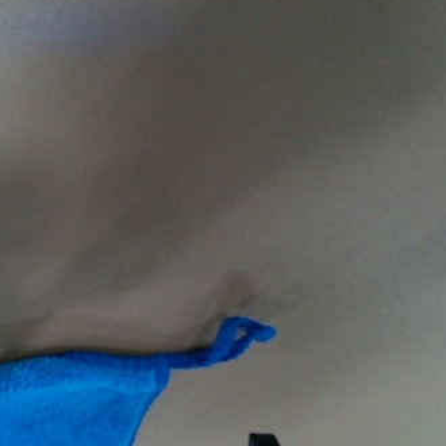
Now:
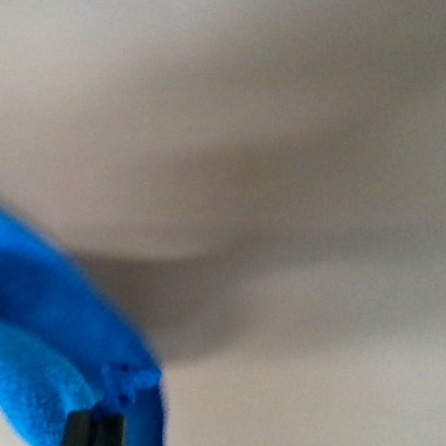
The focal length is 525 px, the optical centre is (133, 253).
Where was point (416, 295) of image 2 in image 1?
[323, 257]
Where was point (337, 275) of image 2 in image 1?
[205, 275]
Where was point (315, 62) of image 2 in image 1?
out of view
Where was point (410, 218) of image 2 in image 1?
[251, 163]
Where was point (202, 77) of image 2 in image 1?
out of view
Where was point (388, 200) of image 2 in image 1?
[207, 152]
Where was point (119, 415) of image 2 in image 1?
on the gripper
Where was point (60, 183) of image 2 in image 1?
out of view
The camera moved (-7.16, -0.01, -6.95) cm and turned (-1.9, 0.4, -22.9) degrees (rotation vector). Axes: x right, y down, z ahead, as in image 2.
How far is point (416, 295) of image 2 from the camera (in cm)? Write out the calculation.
In image 1: (323, 257)
Lens distortion: small
Corrected for the turn = (323, 257) rotated by (1.9, -0.4, 22.9) degrees = (306, 313)
Shift in x = 306 - 416 = -110 px
Pixels from centre = 306 - 133 = 173 px
Depth = (focal length · move right - pixels from centre · move ahead) / shift = (525 · (-7.16) - 173 · (-6.95)) / (-110) = (-3759 - (-1202.35)) / (-110) = -2556.65 / (-110) = 23.2 cm
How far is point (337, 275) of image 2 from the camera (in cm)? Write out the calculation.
In image 1: (205, 275)
Lens distortion: small
Corrected for the turn = (205, 275) rotated by (1.9, -0.4, 22.9) degrees = (190, 284)
Shift in x = 190 - 337 = -147 px
Pixels from centre = 190 - 133 = 57 px
Depth = (focal length · move right - pixels from centre · move ahead) / shift = (525 · (-7.16) - 57 · (-6.95)) / (-147) = (-3759 - (-396.15)) / (-147) = -3362.85 / (-147) = 22.9 cm
